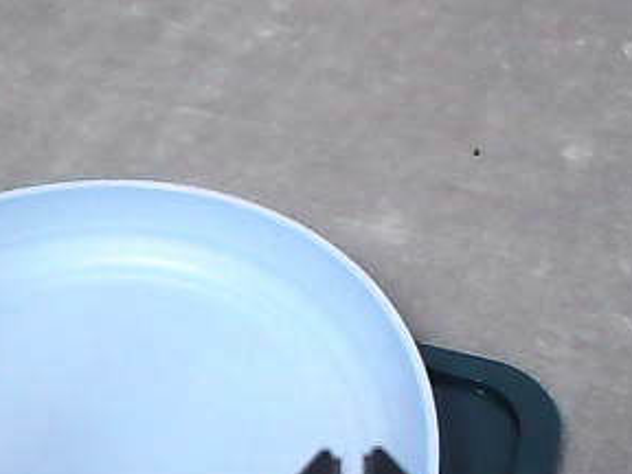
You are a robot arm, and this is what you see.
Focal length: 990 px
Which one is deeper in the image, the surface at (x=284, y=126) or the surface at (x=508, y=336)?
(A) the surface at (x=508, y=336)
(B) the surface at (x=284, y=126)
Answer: B
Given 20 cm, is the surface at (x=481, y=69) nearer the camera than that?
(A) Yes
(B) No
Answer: B
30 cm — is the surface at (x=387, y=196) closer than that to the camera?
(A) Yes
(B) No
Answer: B
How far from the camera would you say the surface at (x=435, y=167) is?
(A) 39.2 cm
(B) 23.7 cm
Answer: A
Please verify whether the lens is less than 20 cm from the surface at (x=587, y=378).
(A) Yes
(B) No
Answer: B
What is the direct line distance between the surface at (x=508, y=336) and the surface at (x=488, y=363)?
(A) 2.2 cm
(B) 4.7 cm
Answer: A
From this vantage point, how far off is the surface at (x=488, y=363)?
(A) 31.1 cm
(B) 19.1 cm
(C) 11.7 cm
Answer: A
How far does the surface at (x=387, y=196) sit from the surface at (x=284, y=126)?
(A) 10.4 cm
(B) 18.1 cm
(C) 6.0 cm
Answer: C
